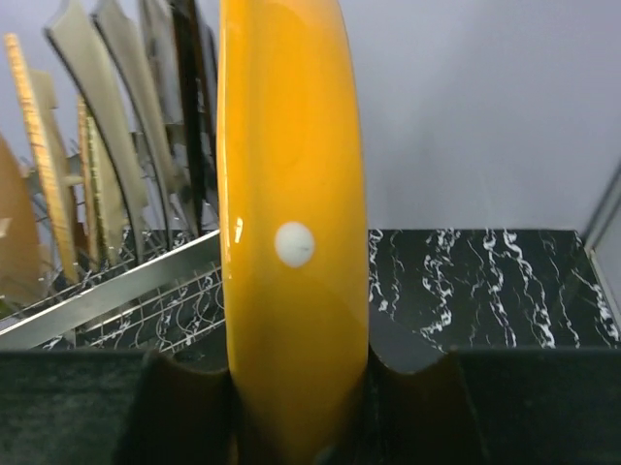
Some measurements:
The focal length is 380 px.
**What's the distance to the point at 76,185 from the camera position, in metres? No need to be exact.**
0.30

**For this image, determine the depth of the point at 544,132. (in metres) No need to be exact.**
0.58

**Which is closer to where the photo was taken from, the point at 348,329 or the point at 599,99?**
point at 348,329

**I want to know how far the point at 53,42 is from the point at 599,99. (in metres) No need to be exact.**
0.65

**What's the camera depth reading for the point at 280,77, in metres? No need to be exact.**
0.07

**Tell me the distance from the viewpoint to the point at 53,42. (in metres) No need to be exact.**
0.21

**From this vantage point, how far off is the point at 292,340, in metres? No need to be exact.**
0.07

